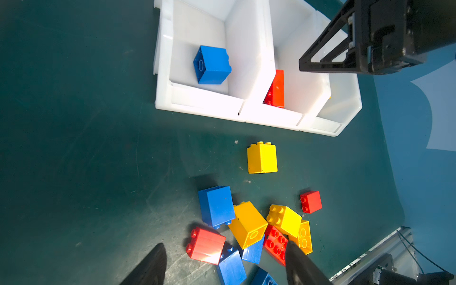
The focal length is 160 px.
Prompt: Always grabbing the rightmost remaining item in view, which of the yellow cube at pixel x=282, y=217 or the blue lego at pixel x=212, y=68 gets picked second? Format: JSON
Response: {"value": "the blue lego"}

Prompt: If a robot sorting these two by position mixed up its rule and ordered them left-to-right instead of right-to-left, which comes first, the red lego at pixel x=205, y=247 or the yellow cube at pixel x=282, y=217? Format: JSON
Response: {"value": "the red lego"}

